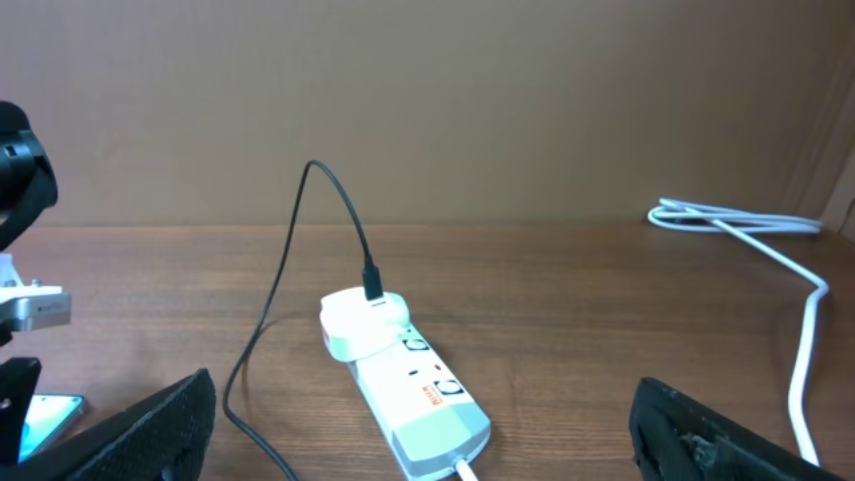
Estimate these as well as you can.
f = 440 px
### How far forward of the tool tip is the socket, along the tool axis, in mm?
About 167 millimeters

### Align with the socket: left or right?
Left

